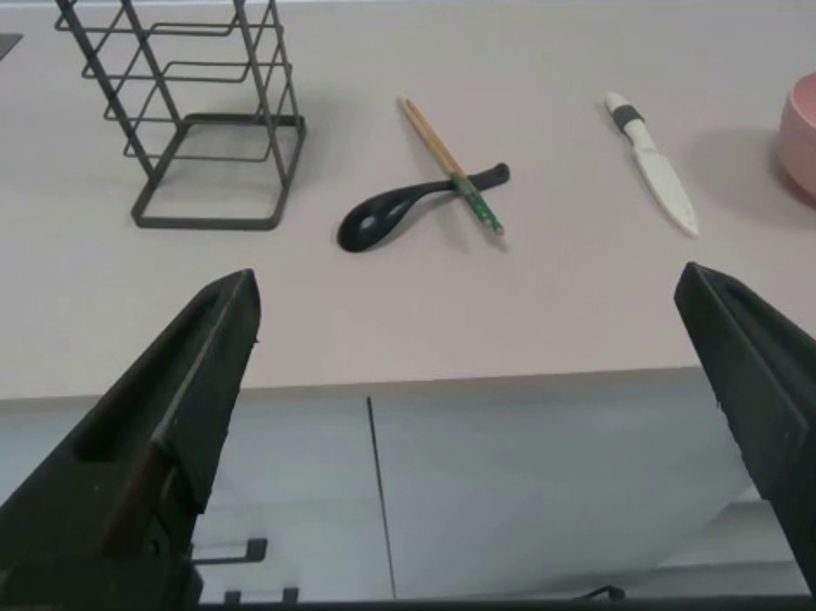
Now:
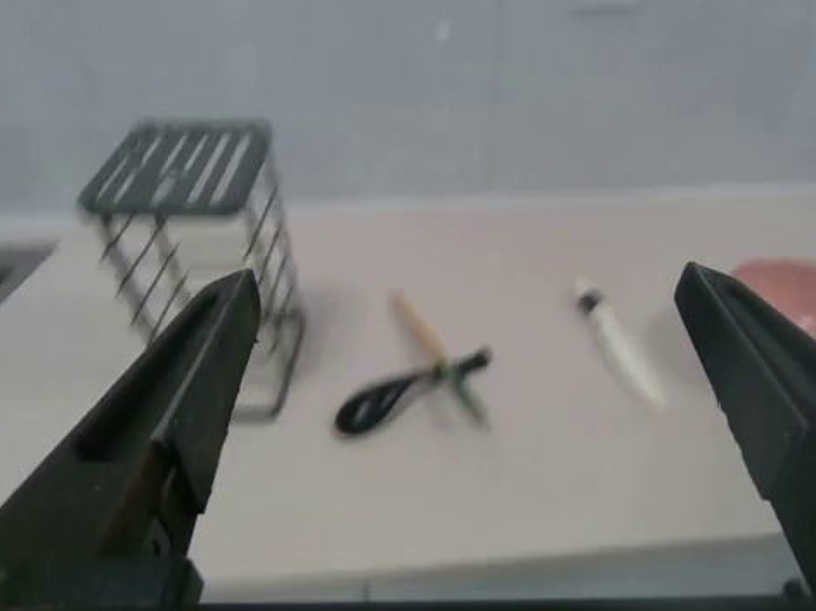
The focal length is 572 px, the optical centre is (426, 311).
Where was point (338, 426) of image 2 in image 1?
[341, 241]
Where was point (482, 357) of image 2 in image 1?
[500, 175]
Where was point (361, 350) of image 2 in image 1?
[366, 161]
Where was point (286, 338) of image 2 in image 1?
[283, 145]
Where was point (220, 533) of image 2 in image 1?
hidden
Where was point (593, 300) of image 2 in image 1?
[627, 116]
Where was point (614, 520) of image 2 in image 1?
[632, 343]
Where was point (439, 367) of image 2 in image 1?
[453, 181]
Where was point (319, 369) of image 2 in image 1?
[321, 180]
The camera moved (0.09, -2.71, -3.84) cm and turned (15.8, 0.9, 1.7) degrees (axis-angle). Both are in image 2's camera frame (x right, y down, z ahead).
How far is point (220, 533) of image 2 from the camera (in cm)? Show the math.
Same point in image 1: hidden, so can't triangulate
Depth ≈ 38.9 cm
